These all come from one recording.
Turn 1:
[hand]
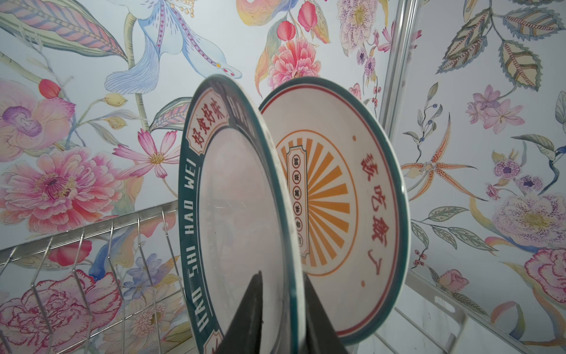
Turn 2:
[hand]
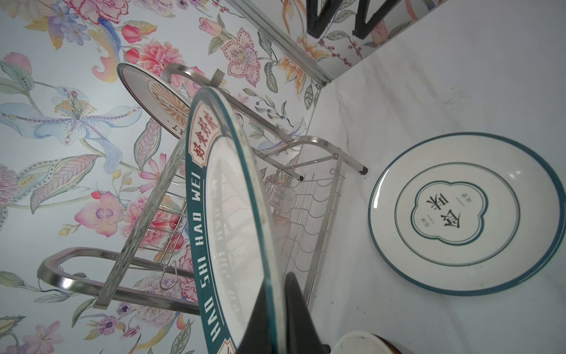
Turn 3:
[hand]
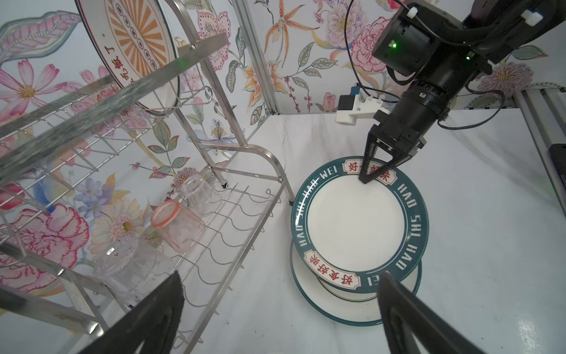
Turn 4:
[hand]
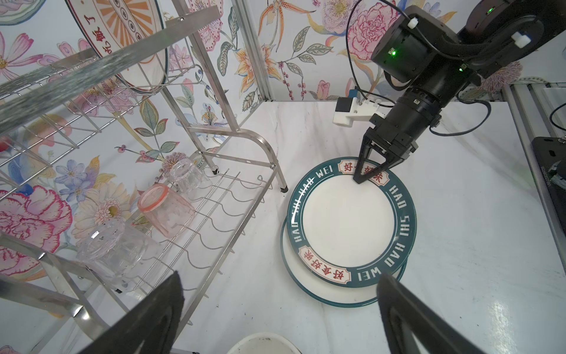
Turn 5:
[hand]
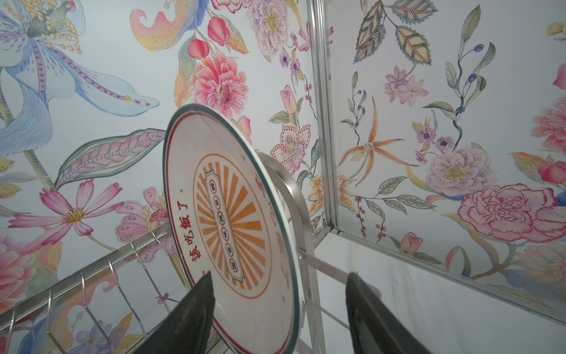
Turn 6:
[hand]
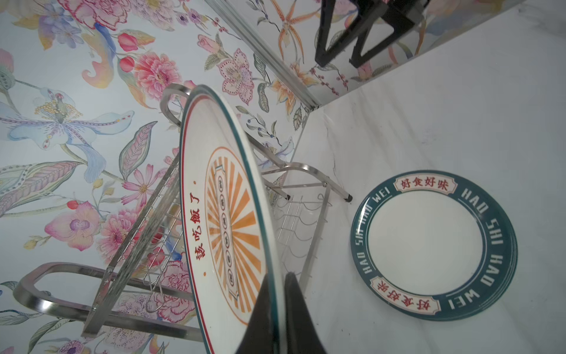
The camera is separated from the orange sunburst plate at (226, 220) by 16.4 centimeters.
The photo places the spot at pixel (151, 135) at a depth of 54.7 centimeters.
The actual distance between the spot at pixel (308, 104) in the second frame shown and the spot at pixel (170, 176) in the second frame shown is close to 67.7 centimeters.
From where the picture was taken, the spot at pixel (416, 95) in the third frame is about 27.1 centimeters away.
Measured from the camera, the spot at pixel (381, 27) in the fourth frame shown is 54.6 centimeters away.
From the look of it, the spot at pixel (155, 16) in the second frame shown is 56.5 centimeters from the camera.
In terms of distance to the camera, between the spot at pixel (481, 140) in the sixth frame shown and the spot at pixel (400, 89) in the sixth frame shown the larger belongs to the spot at pixel (400, 89) in the sixth frame shown.
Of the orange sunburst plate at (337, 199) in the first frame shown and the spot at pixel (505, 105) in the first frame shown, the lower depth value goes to the orange sunburst plate at (337, 199) in the first frame shown.
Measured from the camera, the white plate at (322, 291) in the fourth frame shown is 28.5 centimeters away.
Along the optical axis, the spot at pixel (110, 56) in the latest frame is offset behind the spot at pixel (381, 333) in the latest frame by 21.7 centimeters.
